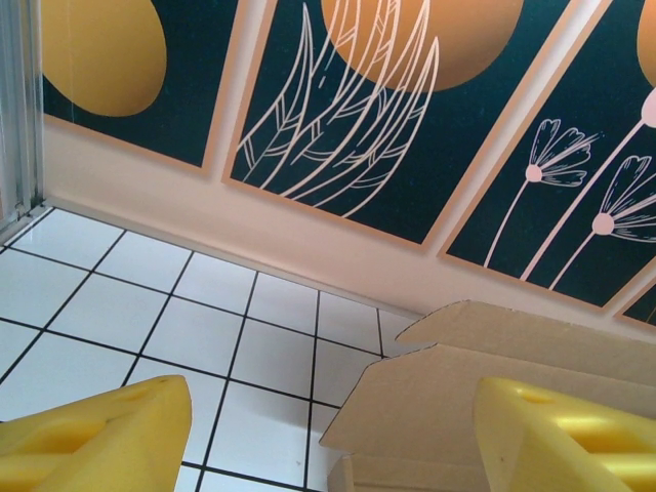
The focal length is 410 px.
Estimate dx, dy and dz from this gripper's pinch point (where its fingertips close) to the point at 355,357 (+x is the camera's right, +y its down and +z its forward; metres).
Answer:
(0.038, 0.114, 0.459)

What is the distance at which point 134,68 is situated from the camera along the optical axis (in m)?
0.503

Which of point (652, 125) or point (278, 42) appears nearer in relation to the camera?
point (278, 42)

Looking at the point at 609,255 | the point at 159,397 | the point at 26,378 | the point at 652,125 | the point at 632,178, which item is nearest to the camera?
the point at 159,397

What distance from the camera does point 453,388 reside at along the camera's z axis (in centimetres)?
33.1

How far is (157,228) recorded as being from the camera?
24.36 inches

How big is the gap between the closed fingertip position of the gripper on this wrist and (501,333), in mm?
245

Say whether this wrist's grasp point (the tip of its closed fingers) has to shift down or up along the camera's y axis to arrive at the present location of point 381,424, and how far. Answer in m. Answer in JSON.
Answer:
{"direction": "down", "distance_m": 0.123}

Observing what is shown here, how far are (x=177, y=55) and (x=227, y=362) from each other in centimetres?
37.5

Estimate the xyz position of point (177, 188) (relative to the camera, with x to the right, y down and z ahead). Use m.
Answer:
(-0.217, -0.088, 0.593)

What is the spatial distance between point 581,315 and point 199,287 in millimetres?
641

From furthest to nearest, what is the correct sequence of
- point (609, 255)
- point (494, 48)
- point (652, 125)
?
point (609, 255), point (652, 125), point (494, 48)

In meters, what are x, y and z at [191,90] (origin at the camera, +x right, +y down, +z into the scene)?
(-0.172, -0.202, 0.516)

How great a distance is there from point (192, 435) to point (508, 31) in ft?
1.832

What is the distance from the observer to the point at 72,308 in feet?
1.492

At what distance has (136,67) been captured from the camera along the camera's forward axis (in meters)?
0.502

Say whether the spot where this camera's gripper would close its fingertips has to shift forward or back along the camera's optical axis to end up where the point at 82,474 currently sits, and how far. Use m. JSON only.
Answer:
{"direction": "back", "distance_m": 0.038}

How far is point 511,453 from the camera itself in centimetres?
7.7

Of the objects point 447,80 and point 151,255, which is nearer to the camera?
point 447,80

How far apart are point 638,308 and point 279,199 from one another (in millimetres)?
638

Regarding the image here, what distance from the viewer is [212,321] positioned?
51.3 centimetres

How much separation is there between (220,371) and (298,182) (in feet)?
0.907

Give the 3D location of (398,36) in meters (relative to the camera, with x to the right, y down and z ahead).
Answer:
(0.085, -0.249, 0.474)

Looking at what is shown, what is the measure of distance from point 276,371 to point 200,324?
0.111 meters

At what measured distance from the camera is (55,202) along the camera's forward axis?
592 millimetres

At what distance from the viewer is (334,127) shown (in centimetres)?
53.7

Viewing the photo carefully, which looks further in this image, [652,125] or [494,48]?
[652,125]
